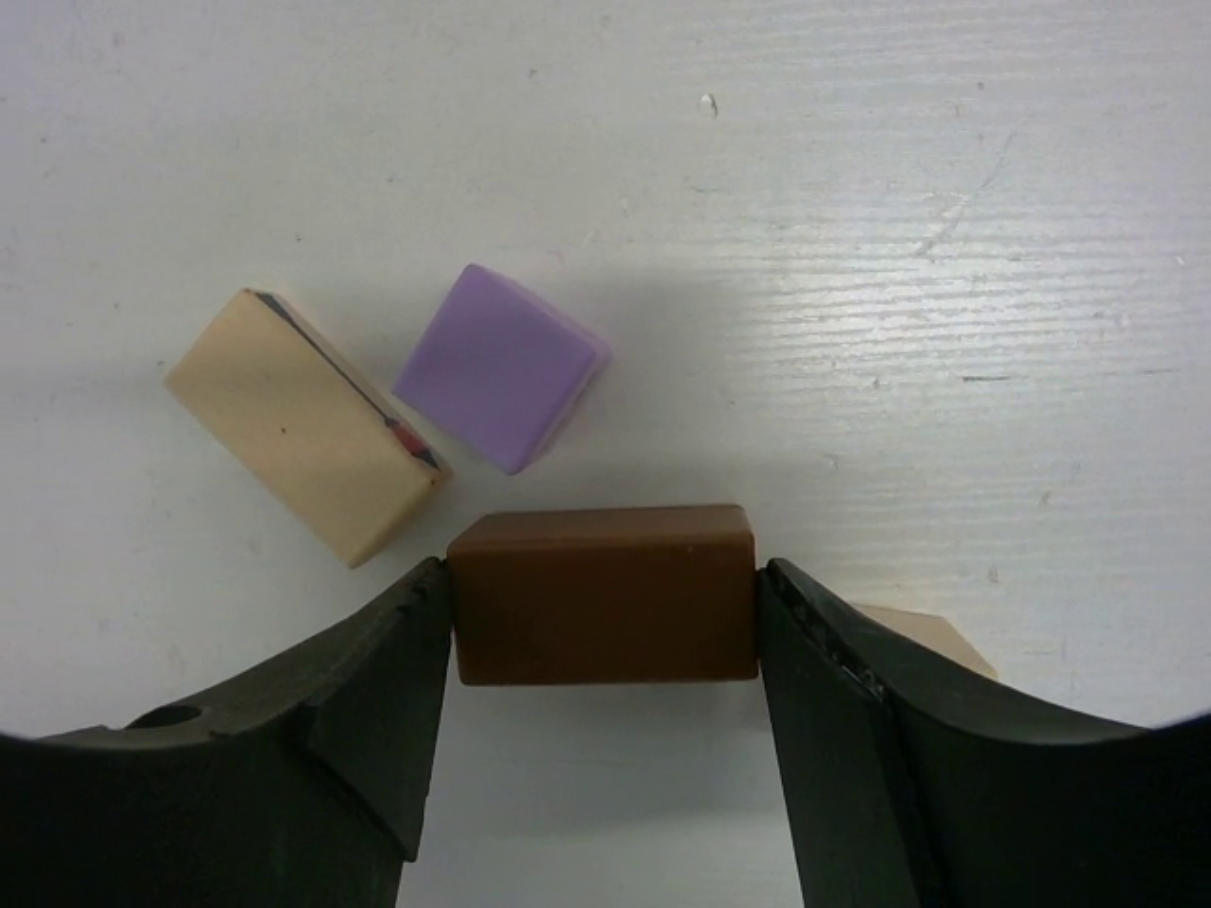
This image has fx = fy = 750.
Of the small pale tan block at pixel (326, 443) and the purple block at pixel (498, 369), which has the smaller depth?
The nearer to the camera, of the small pale tan block at pixel (326, 443) and the purple block at pixel (498, 369), is the purple block.
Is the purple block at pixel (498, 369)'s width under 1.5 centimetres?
No
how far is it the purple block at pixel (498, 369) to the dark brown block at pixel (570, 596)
From the purple block at pixel (498, 369) to the dark brown block at pixel (570, 596) it is 4.5 centimetres.
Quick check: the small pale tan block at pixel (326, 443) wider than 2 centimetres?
Yes
